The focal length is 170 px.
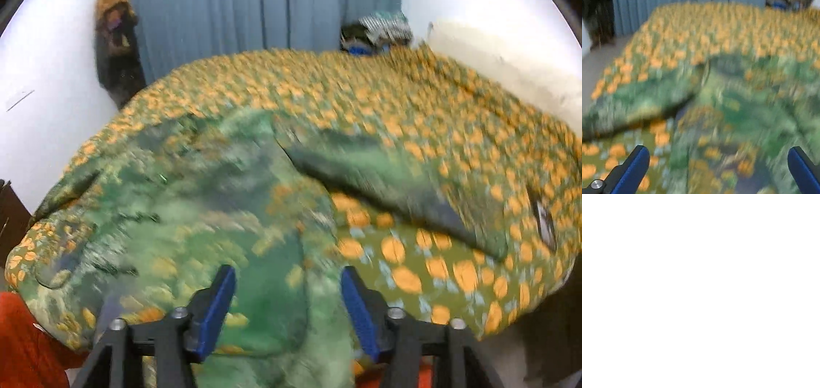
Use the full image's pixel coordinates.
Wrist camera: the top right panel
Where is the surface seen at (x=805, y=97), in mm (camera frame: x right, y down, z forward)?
(293, 0, 421)

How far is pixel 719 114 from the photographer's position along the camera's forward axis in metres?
0.382

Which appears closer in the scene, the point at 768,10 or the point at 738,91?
the point at 738,91

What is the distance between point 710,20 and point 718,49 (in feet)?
1.600

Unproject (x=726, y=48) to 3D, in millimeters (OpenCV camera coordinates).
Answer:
(108, -208, 719)

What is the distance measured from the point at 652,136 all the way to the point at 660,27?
778mm

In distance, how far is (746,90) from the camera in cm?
45.7

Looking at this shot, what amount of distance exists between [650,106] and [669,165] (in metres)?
0.161

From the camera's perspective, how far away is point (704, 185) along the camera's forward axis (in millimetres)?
240

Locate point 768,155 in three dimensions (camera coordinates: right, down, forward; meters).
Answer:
(0.121, 0.106, 0.283)

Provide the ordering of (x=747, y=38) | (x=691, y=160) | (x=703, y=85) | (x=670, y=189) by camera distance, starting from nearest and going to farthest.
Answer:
(x=670, y=189) → (x=691, y=160) → (x=703, y=85) → (x=747, y=38)

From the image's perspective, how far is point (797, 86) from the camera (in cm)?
46.6

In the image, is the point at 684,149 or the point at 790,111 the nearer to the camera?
the point at 684,149

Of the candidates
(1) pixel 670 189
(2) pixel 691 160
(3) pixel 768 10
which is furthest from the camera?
(3) pixel 768 10

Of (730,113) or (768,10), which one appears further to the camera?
(768,10)

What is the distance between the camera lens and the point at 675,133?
0.349 m

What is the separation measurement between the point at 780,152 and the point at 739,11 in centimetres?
136.7

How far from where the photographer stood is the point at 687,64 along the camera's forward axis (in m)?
0.541

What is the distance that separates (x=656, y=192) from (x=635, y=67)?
1.496ft

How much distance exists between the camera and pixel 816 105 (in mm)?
389

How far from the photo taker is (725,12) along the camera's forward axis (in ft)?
4.255

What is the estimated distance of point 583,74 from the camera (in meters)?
1.535

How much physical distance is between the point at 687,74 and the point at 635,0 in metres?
2.229
